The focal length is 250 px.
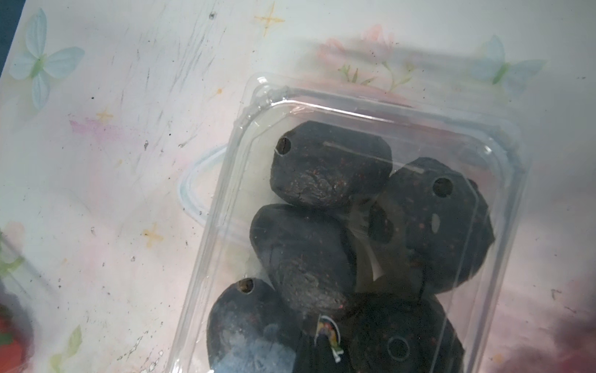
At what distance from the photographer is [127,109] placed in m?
0.276

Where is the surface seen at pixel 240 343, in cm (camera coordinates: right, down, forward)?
(-3.1, 7.9, 12.9)

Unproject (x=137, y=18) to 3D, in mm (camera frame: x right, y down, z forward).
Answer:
(-175, -169, 291)

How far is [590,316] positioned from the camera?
0.479 feet

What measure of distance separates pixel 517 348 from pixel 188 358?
0.852 feet

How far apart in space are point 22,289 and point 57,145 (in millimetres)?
154

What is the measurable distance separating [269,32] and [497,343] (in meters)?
0.299

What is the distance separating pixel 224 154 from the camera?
0.237 metres

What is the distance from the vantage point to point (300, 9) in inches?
9.38

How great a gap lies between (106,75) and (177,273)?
0.221 metres

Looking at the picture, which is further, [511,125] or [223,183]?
[223,183]

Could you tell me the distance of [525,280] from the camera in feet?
0.521

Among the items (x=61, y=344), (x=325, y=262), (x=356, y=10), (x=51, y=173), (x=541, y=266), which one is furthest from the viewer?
(x=51, y=173)

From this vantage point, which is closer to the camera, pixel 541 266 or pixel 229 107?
pixel 541 266

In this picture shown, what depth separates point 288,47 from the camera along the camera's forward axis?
0.236 meters

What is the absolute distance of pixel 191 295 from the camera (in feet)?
0.740

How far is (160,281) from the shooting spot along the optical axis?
0.236m

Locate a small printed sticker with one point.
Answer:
[329,328]
